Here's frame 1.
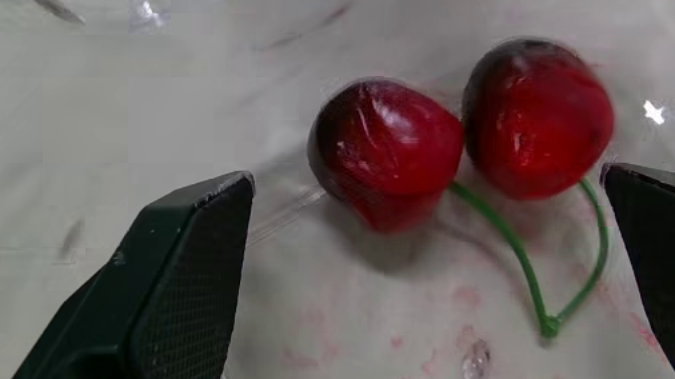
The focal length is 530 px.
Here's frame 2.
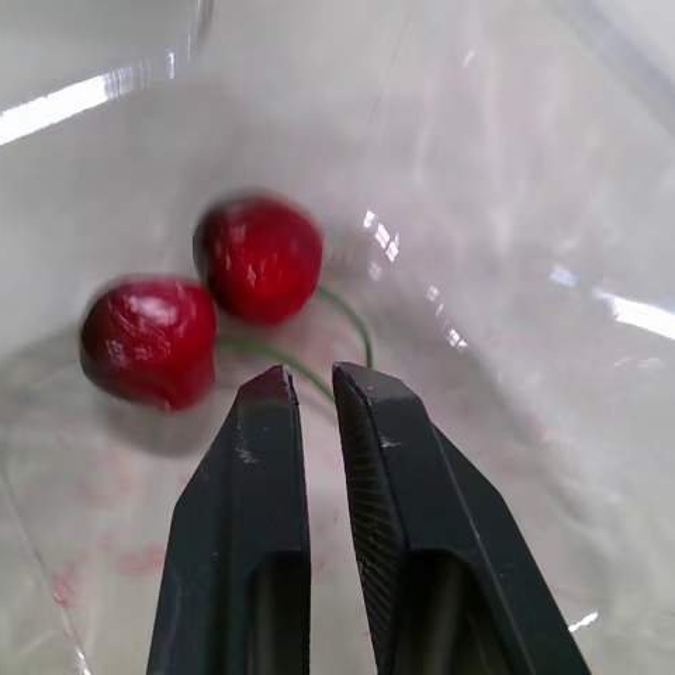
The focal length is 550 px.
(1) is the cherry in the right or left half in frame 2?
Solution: Left
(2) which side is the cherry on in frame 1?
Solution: Right
